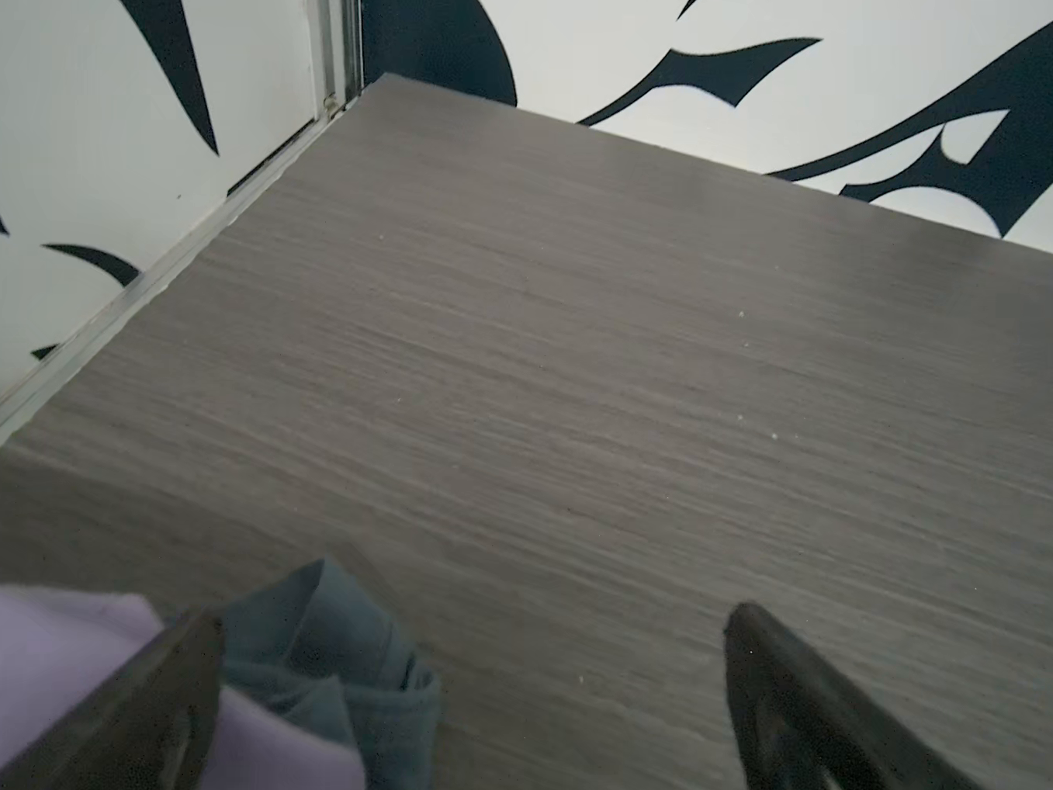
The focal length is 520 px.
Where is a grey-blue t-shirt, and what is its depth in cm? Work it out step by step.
Location: (341, 653)
Edges: (255, 592), (430, 780)
Span in the image = √((430 − 255)² + (780 − 592)²) = 257 px
True span ≈ 6.9 cm
Distance = focal length × true span ÷ span in the image = 520 × 6.9 ÷ 257 = 14.0 cm
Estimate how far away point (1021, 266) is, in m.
0.347
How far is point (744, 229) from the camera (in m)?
0.338
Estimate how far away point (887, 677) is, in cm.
17.0
